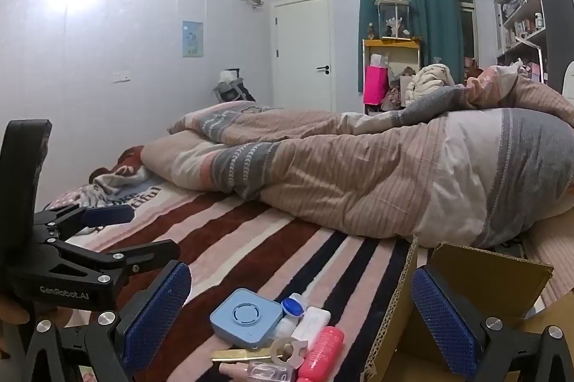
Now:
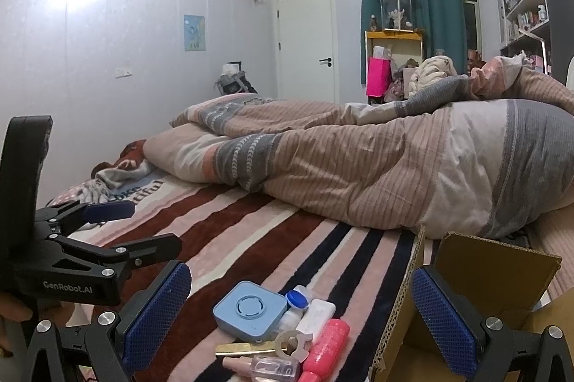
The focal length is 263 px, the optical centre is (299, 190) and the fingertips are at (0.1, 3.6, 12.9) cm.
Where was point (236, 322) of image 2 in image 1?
[233, 329]
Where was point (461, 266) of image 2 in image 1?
[455, 274]
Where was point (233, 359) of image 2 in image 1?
[230, 365]
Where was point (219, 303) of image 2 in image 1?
[215, 310]
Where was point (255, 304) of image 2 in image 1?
[251, 311]
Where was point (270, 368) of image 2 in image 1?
[265, 374]
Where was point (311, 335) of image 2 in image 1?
[306, 342]
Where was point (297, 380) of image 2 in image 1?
out of view
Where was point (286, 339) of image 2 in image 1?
[282, 346]
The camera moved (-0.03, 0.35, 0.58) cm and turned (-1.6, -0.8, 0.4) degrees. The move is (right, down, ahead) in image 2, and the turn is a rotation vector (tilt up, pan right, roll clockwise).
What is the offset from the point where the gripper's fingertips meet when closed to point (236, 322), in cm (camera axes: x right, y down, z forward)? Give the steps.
Same point in image 1: (233, 329)
Lens distortion: too large to triangulate
Depth ≈ 29.5 cm
Right of the camera ≈ -7.9 cm
Down from the camera ≈ 16.8 cm
Offset = (right, down, depth) − fingertips = (-7.9, 16.8, 29.5) − (0.1, 3.6, 12.9) = (-8.0, 13.2, 16.6) cm
If I closed now, would that point be between the fingertips? no
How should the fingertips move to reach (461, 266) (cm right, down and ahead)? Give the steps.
Same point in image 1: (455, 274)
Lens distortion: too large to triangulate
Depth ≈ 20.1 cm
Right of the camera ≈ 15.0 cm
Down from the camera ≈ 7.1 cm
Offset = (right, down, depth) − fingertips = (15.0, 7.1, 20.1) − (0.1, 3.6, 12.9) = (14.9, 3.5, 7.2) cm
If I closed now, would that point be between the fingertips? no
